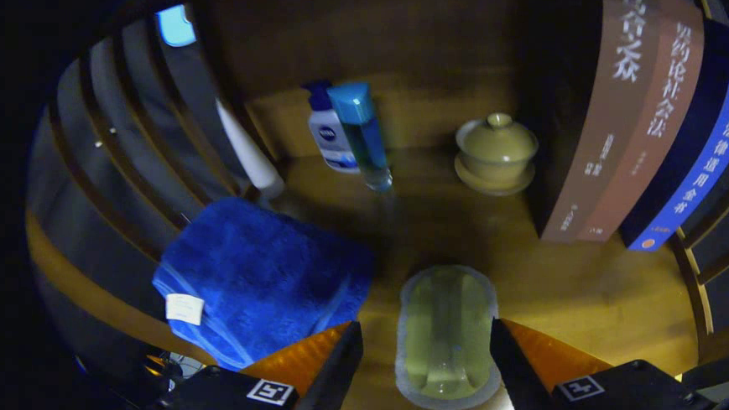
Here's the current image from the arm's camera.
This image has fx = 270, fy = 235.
Between the point at <306, 370> and the point at <370, 392>, the one closer to the camera is the point at <306, 370>.
The estimated distance from the point at <444, 253> to the point at <370, 392> is 15.5 centimeters.
Between the point at <504, 33> and the point at <288, 381>, the more distant from the lens is the point at <504, 33>.
From the viewpoint of this photo, the point at <651, 265> is 14.8 centimeters away.
From the lens, the point at <477, 99> is about 27.2 centimeters away.
The range from the camera to the point at <444, 253> is 23.7 centimeters.
A string stretched from the point at <651, 265> to the point at <288, 381> would measure 31.2 centimeters.
From the point at <504, 33> to the point at <477, 99> it is 9.7 centimeters.
